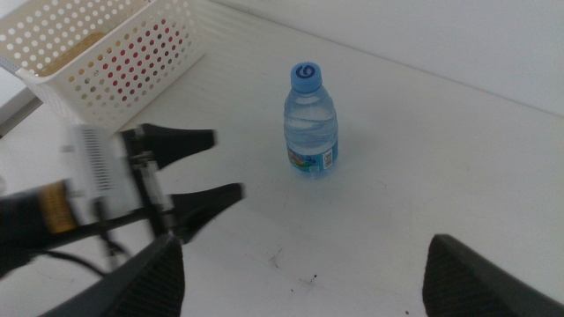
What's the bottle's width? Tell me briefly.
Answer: Measured across, the bottle comes to 2.4 inches.
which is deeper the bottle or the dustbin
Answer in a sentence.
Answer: For the bottle versus the dustbin, the deeper object is the dustbin.
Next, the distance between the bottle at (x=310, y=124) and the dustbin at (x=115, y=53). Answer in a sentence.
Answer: The distance from the bottle to the dustbin is 11.2 inches.
